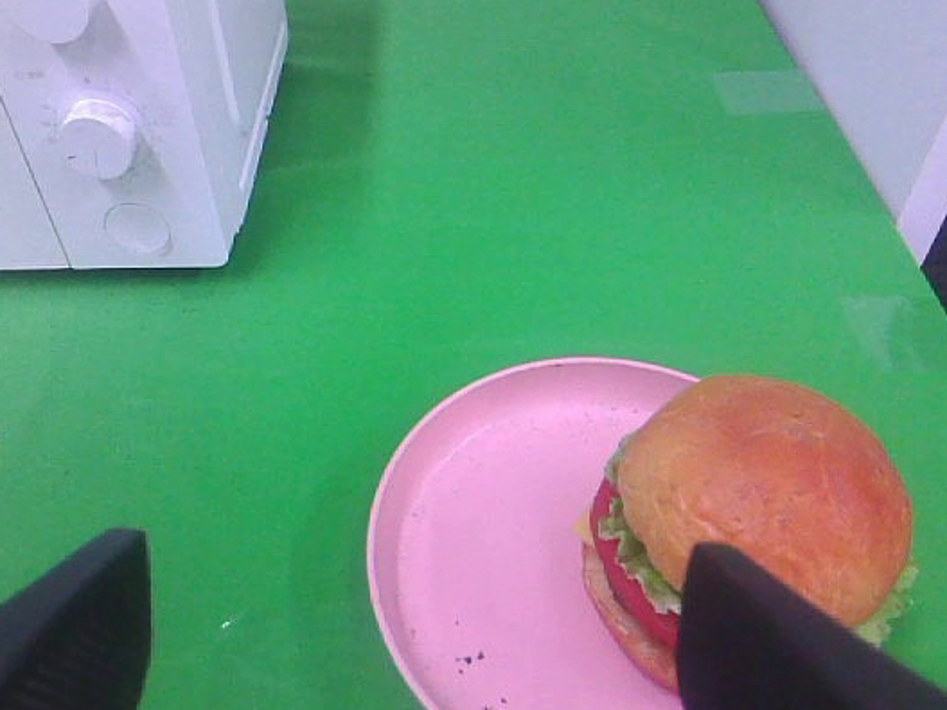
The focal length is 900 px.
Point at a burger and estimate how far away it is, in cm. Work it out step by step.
Location: (755, 504)
Edges: (582, 559), (904, 486)
Size in the image = √((904 - 582)² + (559 - 486)²) = 330 px
Physical size ≈ 12.3 cm
Depth = focal length × physical size / size in the image = 900 × 12.3 / 330 = 33.5 cm
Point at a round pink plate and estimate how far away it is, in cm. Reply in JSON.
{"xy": [478, 577], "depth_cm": 39.4}
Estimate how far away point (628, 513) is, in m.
0.33
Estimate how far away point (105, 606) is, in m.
0.10
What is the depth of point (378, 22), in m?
0.74
